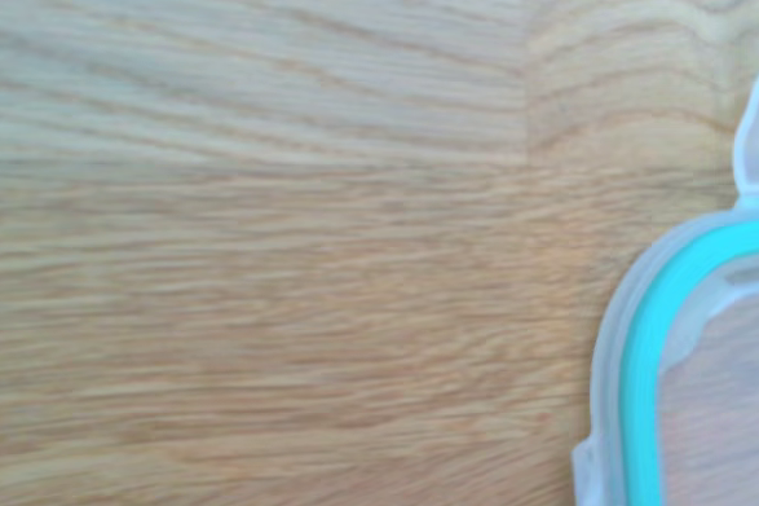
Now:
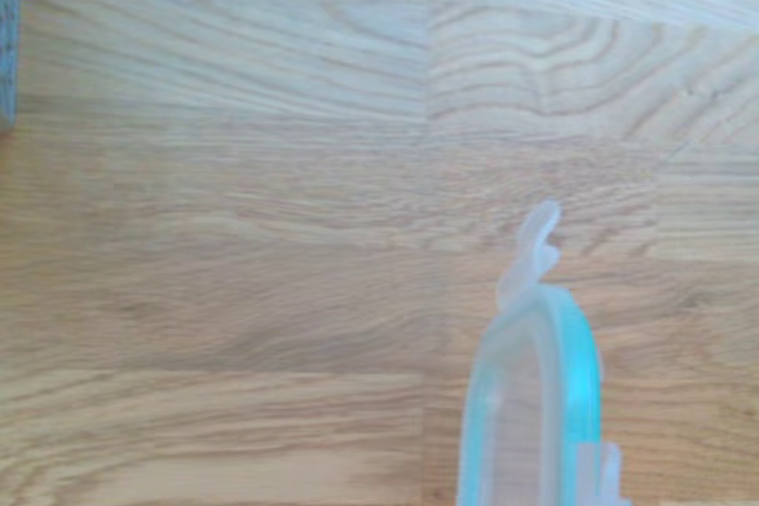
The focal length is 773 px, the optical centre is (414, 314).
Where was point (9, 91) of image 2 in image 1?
out of view
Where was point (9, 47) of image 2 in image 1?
out of view
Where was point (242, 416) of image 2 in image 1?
out of view
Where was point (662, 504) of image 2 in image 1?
out of view
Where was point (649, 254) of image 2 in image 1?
out of view
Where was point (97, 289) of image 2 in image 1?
out of view
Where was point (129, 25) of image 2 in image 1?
out of view
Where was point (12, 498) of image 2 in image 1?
out of view
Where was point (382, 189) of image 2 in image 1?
[452, 321]
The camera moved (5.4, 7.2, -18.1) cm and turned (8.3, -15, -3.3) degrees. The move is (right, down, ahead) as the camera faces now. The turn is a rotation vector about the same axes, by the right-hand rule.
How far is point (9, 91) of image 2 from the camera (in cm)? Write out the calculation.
Same point in image 1: out of view, so can't triangulate
Depth by eye ~ 28.1 cm
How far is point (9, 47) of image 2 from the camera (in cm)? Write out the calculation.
Same point in image 1: out of view, so can't triangulate
Depth by eye ~ 28.1 cm
